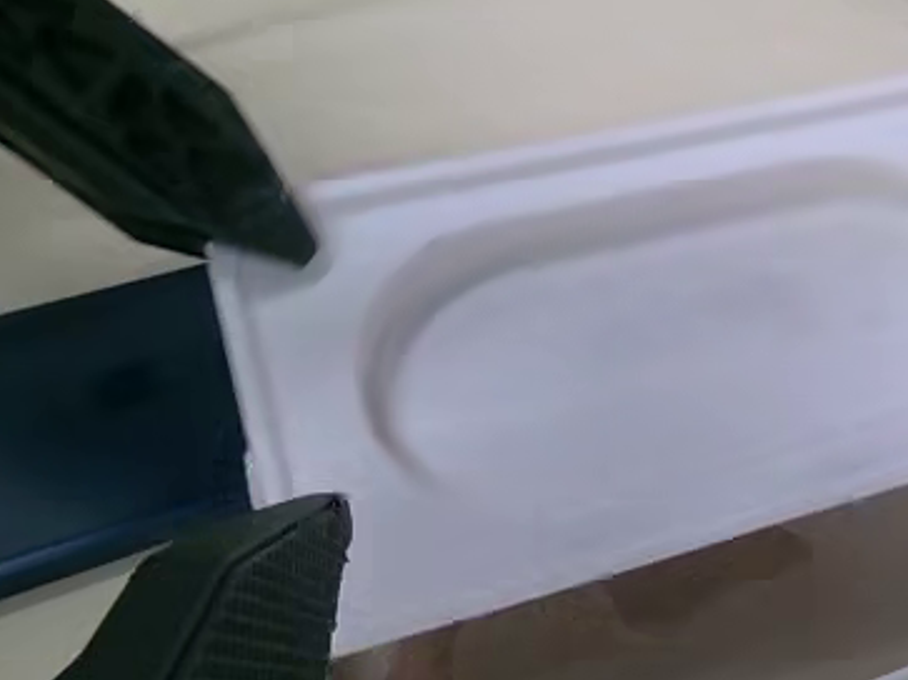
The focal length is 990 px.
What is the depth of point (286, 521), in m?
0.09
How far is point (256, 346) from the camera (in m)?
0.17
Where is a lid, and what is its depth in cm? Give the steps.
Pixel: (576, 361)
Endpoints: (607, 133), (729, 535)
Apparent span = √((729 − 607)² + (535 − 133)²) = 420 px
Actual span ≈ 7.7 cm
Depth = focal length × actual span ÷ apparent span = 990 × 7.7 ÷ 420 = 18.1 cm
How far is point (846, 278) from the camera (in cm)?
18.8
